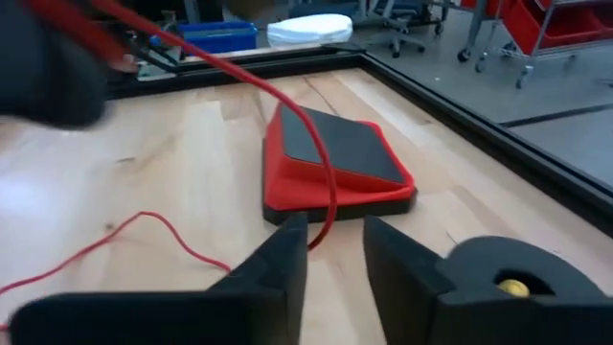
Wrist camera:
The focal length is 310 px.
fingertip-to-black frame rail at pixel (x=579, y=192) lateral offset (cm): right by 18.1
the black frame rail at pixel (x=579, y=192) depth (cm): 21.6
